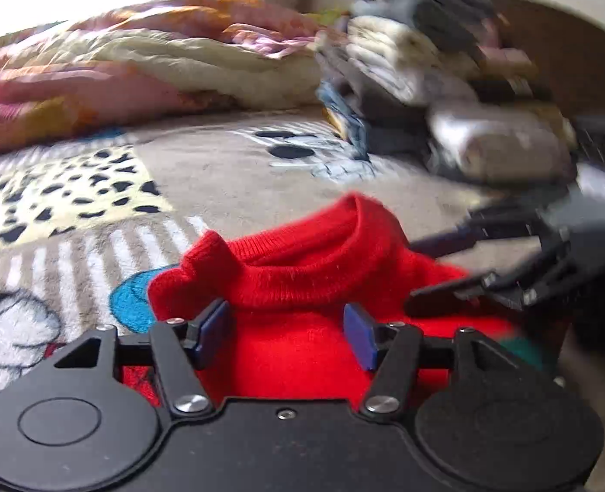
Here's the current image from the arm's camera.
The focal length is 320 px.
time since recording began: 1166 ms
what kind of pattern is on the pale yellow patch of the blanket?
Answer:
black spots
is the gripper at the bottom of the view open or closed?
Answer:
it's open
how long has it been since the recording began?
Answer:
it's been 1166 ms since the recording began.
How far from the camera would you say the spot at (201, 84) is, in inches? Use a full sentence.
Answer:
Seen from the camera, the spot at (201, 84) lies at a depth of 23.2 inches.
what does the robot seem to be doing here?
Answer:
handling or folding clothes
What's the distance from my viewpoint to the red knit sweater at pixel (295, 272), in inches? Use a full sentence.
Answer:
In camera coordinates, the red knit sweater at pixel (295, 272) has a depth of 6.7 inches.
